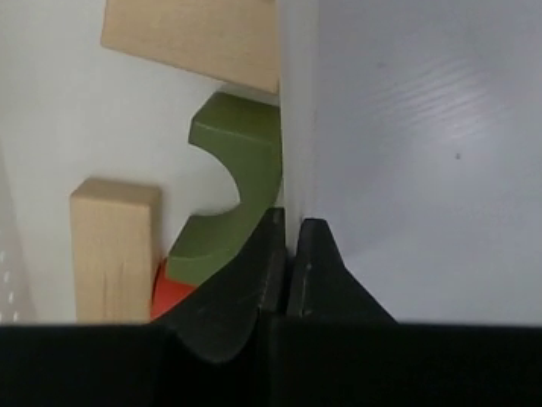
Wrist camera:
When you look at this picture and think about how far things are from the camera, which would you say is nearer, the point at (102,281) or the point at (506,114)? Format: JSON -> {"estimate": "point at (102,281)"}
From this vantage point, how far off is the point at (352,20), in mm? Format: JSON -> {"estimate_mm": 241}
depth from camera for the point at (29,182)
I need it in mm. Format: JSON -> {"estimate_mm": 215}
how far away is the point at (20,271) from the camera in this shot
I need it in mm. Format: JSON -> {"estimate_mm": 231}
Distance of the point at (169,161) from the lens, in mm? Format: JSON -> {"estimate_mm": 210}
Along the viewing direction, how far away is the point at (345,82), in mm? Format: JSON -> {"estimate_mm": 252}
